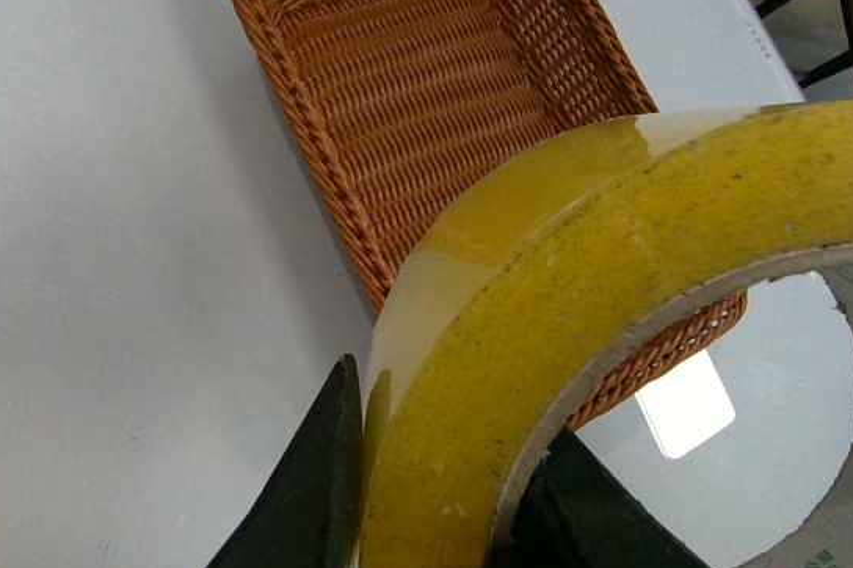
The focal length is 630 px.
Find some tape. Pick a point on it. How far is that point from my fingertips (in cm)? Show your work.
Where the fingertips would meet: at (413, 379), depth ≈ 10.2 cm
Tape: at (595, 270), depth ≈ 6.4 cm
Ahead = object depth - fingertip depth = 6.4 - 10.2 = -3.8 cm
Right of the fingertips ≈ 1.5 cm
Down from the fingertips ≈ -1.9 cm
Total distance = sqrt(ahead^2 + right^2 + down^2) = sqrt((-3.8)^2 + 1.5^2 + (-1.9)^2) = 4.5 cm
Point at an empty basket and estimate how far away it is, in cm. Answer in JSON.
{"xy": [406, 68], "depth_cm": 42.4}
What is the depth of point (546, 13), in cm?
43.8
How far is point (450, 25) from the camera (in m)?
0.45
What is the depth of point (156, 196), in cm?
36.0
